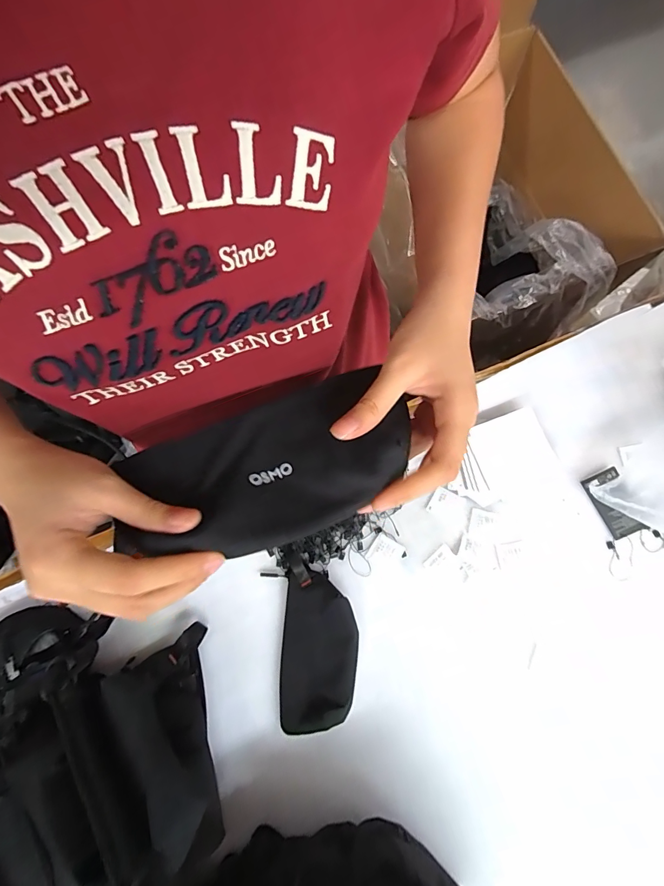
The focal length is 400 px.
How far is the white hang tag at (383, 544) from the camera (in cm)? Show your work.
Opposite edges: (366, 553), (406, 553)
True span ≈ 5.3 cm
Apparent span = 406 − 366 = 40 px
Depth = focal length × true span / apparent span = 400 × 5.3 / 40 = 53.0 cm
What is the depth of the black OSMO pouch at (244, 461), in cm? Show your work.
Opposite edges: (114, 535), (411, 423)
True span ≈ 18.9 cm
Apparent span = √((411 − 114)² + (535 − 423)²) = 317 px
Depth = focal length × true span / apparent span = 400 × 18.9 / 317 = 23.8 cm
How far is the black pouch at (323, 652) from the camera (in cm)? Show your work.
Opposite edges: (299, 555), (287, 735)
True span ≈ 22.6 cm
Apparent span = √((299 − 287)² + (735 − 555)²) = 180 px
Depth = focal length × true span / apparent span = 400 × 22.6 / 180 = 50.2 cm
